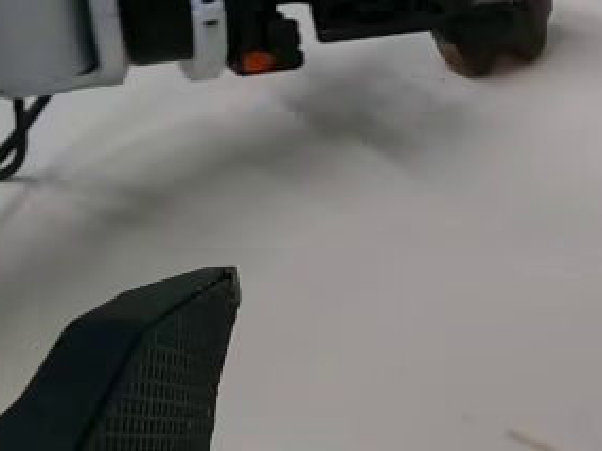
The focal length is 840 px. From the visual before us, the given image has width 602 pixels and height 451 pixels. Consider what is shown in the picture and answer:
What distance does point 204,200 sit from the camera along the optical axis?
36.6 centimetres

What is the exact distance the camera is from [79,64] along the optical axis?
12.50 inches

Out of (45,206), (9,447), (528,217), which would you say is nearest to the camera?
(9,447)

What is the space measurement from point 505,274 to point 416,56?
0.18 m

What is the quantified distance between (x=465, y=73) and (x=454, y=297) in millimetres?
152

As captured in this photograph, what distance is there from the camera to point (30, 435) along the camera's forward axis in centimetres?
6.8

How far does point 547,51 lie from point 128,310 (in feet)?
1.15

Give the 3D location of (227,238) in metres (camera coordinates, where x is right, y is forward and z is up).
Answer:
(-0.028, 0.340, -0.006)

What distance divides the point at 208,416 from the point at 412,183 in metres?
0.25

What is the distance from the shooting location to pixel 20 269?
14.23 inches

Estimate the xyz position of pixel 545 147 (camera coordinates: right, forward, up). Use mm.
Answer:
(100, 331, 32)

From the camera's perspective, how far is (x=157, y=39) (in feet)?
1.06

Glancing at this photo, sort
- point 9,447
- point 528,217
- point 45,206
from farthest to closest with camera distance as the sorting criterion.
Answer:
point 45,206
point 528,217
point 9,447

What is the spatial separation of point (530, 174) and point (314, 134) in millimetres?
108

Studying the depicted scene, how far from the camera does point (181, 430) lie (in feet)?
0.28

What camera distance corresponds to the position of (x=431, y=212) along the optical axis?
31.7 cm

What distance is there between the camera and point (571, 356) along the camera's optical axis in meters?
0.24

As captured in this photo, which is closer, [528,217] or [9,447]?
[9,447]

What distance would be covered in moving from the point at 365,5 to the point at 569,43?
120 millimetres

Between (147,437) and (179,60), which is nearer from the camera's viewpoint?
(147,437)

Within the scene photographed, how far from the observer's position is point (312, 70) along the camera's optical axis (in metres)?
0.44

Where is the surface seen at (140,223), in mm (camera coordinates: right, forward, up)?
(-66, 366, 0)

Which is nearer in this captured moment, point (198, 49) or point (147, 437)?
point (147, 437)
